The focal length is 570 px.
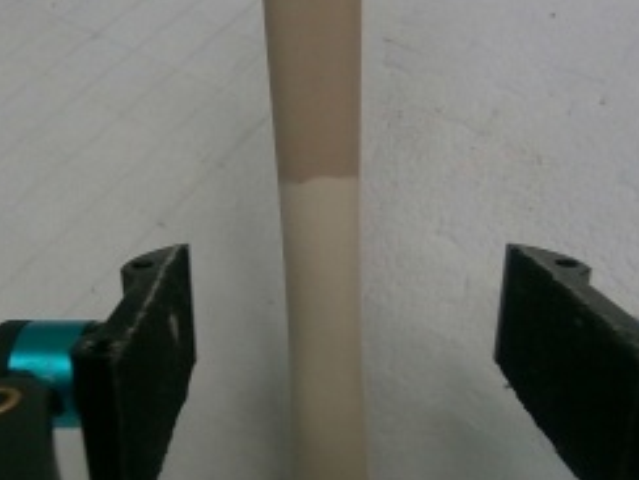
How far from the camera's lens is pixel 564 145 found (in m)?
0.150

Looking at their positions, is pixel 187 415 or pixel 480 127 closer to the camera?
pixel 187 415

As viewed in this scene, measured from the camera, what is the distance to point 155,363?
0.075m

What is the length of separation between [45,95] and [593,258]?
0.533 feet

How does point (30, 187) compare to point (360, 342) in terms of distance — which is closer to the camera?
point (360, 342)

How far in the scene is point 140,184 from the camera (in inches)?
5.98

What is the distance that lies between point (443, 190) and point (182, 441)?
0.085 metres

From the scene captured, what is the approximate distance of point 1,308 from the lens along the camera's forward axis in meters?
0.132

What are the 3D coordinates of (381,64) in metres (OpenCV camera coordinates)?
(0.018, -0.052, 0.174)

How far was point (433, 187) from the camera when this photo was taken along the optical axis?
0.474ft

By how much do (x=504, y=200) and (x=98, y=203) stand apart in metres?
0.104

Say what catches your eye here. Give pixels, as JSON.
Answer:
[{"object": "handle", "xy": [318, 213]}]

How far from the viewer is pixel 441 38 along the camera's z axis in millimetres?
179

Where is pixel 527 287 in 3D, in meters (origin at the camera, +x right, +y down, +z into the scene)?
(0.031, 0.007, 0.088)

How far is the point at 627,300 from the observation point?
12.3 cm

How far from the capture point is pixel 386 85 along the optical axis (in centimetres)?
16.8

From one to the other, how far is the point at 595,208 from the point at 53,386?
12.2cm

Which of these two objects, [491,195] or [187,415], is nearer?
[187,415]
